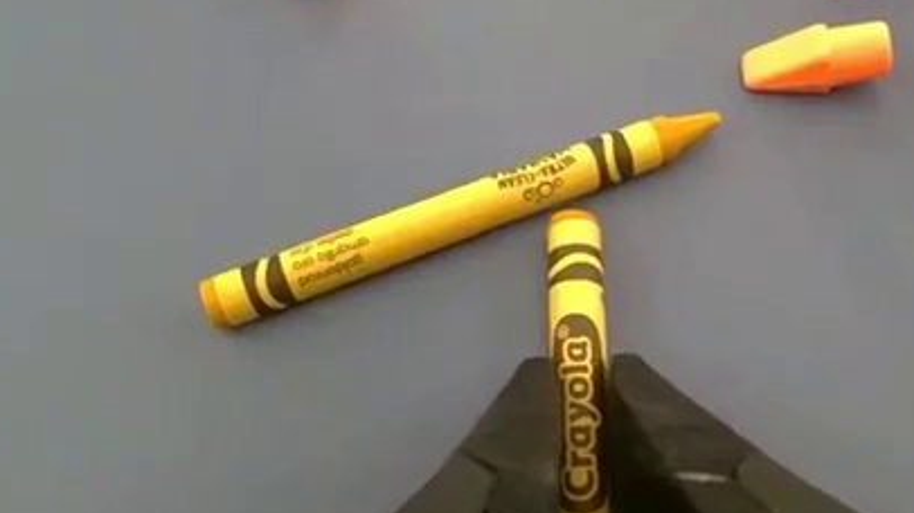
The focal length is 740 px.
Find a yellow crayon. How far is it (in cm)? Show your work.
Position in the image: (460, 217)
Endpoints: (206, 309), (719, 117)
Size in the image = √((719 - 206)² + (309 - 117)²) = 548 px
Actual size ≈ 9.2 cm
Distance = focal length × actual size / size in the image = 740 × 9.2 / 548 = 12.4 cm
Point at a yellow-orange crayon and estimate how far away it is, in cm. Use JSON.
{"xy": [577, 361], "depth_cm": 10.8}
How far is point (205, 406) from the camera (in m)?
0.113
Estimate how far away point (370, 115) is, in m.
0.138
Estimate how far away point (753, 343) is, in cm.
11.5
